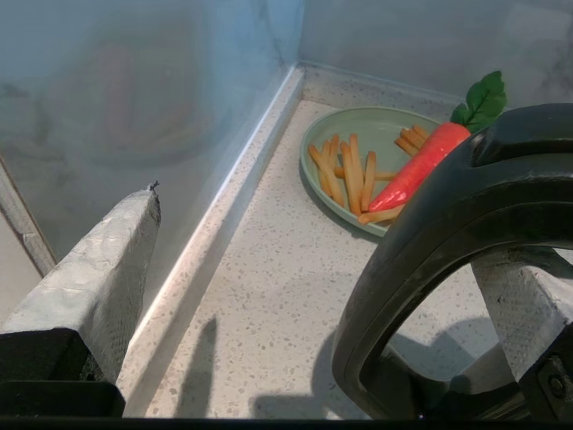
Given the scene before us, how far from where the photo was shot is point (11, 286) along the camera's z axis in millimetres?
151

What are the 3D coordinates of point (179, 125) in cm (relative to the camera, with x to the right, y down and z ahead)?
(-5.9, -4.9, 21.2)

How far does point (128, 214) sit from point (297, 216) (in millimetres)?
258

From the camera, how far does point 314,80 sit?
486mm

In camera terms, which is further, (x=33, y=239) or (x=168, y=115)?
(x=168, y=115)

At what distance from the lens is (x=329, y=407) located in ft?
0.821

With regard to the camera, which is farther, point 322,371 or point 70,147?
point 322,371

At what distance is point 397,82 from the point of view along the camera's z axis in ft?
1.466

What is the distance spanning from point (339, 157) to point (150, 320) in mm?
266

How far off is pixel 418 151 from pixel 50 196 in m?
0.347

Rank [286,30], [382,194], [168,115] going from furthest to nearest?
[286,30] → [382,194] → [168,115]

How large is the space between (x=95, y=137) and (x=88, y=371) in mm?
90

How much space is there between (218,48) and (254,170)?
0.441ft

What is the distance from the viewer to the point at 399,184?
366 millimetres

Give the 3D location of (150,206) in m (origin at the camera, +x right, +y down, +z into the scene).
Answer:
(-0.044, -0.003, 0.123)

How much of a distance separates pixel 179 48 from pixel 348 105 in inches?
12.88

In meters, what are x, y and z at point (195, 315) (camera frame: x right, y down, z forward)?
(-0.067, 0.074, 0.282)

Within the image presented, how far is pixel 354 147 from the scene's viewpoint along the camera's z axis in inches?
15.92

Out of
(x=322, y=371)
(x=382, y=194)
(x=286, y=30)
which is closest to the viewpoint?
(x=322, y=371)

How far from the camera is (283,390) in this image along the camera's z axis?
0.253 m

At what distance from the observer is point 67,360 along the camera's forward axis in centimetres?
7.6

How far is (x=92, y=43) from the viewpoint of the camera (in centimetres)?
12.8

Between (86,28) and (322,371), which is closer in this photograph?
(86,28)
